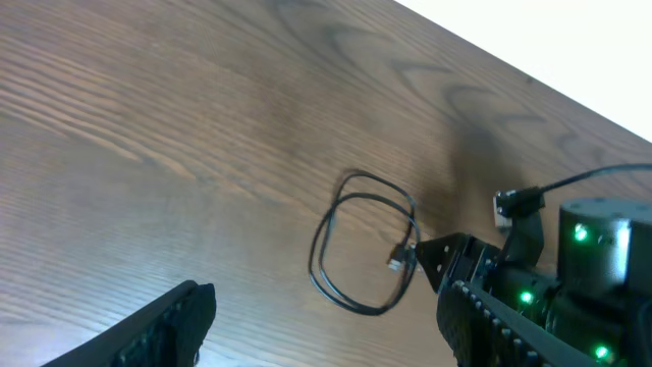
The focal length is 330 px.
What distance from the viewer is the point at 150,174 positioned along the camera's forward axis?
1.211 ft

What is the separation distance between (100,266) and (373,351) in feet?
1.100

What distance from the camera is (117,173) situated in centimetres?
35.9

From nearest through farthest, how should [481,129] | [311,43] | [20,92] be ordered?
[20,92]
[311,43]
[481,129]

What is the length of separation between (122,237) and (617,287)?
435 mm

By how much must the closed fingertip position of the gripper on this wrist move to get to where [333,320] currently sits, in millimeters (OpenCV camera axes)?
(7, 138, 320)

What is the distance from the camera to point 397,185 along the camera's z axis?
465mm

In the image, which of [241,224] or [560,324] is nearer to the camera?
[560,324]

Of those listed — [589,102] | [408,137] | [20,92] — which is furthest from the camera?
[589,102]

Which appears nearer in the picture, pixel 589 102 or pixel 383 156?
pixel 383 156

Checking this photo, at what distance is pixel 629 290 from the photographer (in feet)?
0.697

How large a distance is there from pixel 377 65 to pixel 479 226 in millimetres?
284

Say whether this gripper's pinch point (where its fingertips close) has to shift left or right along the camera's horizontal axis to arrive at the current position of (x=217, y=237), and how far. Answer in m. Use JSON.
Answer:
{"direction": "left", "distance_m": 0.128}

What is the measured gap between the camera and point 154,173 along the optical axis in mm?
370

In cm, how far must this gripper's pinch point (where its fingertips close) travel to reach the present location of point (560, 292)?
24.9

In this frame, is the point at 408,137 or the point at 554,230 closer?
the point at 408,137

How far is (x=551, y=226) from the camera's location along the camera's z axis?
1.795ft

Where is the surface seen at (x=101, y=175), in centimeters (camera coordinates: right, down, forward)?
(-24.5, -0.9, 35.4)

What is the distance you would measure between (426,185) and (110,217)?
39.8 cm

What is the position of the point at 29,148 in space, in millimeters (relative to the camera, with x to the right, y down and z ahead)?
(-308, -37, 337)

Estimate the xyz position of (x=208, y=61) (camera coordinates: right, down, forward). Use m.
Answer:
(-0.147, -0.149, 0.403)

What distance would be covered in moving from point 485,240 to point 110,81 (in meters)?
0.540

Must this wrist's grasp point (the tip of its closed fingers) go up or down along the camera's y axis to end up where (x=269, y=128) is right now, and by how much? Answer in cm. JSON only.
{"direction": "up", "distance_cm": 10.3}

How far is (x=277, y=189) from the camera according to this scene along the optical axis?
0.411 metres

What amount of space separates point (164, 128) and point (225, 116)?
0.230ft

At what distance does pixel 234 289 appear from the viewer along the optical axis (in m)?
0.384

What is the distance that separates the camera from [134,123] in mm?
370
